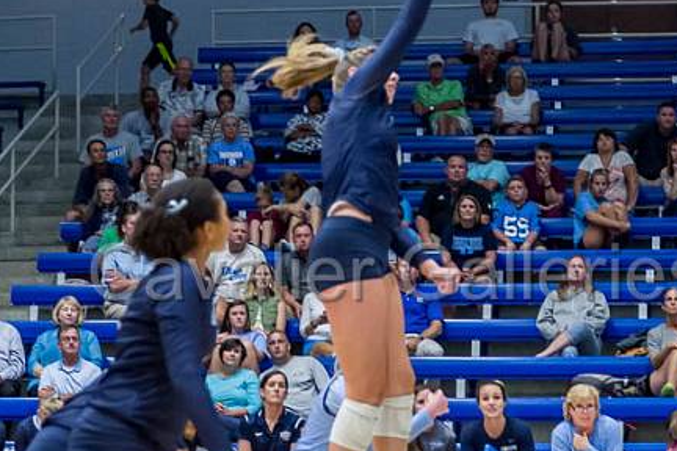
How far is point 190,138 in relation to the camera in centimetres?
1854

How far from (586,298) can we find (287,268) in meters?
2.52

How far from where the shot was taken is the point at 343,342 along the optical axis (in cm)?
722

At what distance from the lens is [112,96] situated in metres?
21.9

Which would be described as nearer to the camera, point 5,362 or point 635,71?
point 5,362

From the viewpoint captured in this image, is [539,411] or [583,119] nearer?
[539,411]

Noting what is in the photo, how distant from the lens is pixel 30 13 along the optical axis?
2305 cm

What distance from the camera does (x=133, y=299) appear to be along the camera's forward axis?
556 cm

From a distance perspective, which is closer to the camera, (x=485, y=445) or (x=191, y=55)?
(x=485, y=445)

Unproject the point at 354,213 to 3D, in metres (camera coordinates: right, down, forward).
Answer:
(0.06, -0.04, 7.11)

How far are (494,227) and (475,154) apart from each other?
175 cm

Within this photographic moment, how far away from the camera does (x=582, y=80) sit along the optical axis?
66.5 ft

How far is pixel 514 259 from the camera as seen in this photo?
16.1m

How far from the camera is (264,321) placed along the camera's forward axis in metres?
15.2

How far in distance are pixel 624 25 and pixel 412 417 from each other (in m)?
15.0

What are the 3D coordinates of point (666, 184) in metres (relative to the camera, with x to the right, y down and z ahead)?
(2.99, -0.38, 17.04)

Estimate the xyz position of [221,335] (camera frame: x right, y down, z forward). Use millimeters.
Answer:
(-899, 852, 14510)

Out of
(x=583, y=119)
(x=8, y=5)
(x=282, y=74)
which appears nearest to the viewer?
(x=282, y=74)

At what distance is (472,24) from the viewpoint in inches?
800

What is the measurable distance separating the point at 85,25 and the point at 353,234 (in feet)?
53.6

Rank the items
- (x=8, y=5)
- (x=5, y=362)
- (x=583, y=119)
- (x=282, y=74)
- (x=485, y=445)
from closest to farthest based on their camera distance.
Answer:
(x=282, y=74)
(x=485, y=445)
(x=5, y=362)
(x=583, y=119)
(x=8, y=5)

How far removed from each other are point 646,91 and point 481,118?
180 cm

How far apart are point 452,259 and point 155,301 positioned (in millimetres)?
10584
